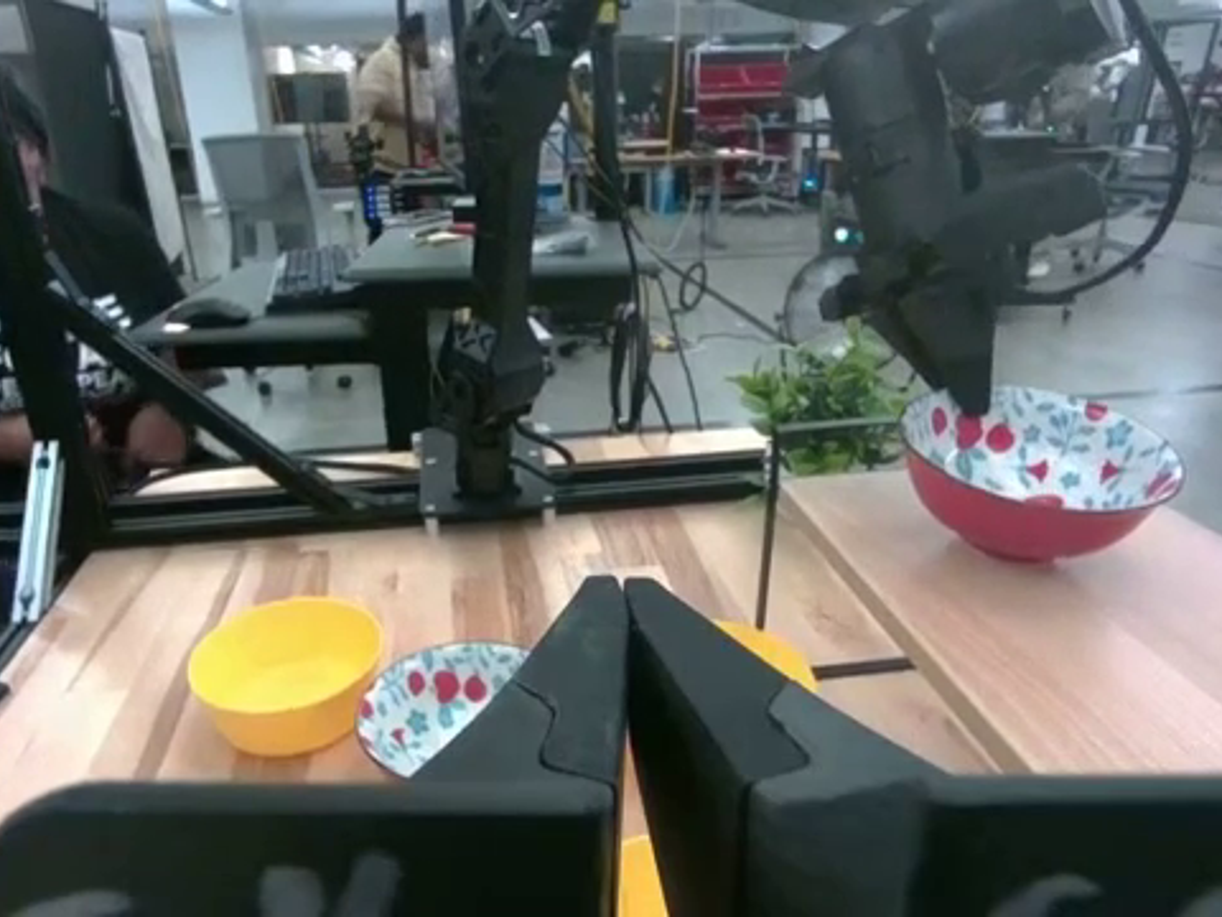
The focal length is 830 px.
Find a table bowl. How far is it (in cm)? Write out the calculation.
Pixel: (431, 691)
Edges: (369, 754), (481, 642)
Span in the image = sqrt((481 - 369)^2 + (754 - 642)^2) = 158 px
Real span: about 9.4 cm
Distance = focal length * real span / span in the image = 830 * 9.4 / 158 = 49.4 cm
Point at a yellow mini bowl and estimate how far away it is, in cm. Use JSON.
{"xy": [286, 663], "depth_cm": 54.8}
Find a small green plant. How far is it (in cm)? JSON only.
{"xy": [823, 383], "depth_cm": 72.3}
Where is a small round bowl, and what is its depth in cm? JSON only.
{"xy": [1042, 475], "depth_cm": 42.9}
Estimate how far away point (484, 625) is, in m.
0.617
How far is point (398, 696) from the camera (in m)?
0.485
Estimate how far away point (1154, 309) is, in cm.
448.6
